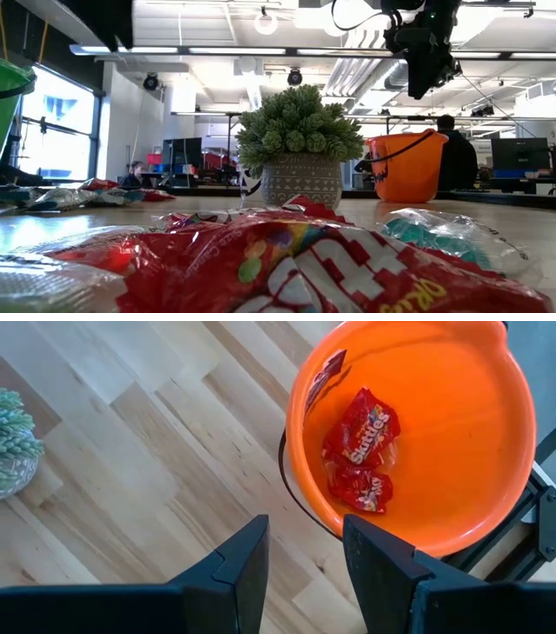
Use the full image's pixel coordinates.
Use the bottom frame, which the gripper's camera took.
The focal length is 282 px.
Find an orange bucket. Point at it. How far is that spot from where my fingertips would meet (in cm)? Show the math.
Where the fingertips would meet: pixel (311, 525), depth ~ 10.9 cm
Orange bucket: pixel (486, 508), depth ~ 19.3 cm
Ahead = object depth - fingertip depth = 19.3 - 10.9 = 8.4 cm
Right of the fingertips ~ 13.0 cm
Down from the fingertips ~ 0.3 cm
Distance = sqrt(ahead**2 + right**2 + down**2) = sqrt(8.4**2 + 13.0**2 + 0.3**2) = 15.5 cm
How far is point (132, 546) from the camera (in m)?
0.296
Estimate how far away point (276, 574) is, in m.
0.309
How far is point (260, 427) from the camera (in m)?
0.308
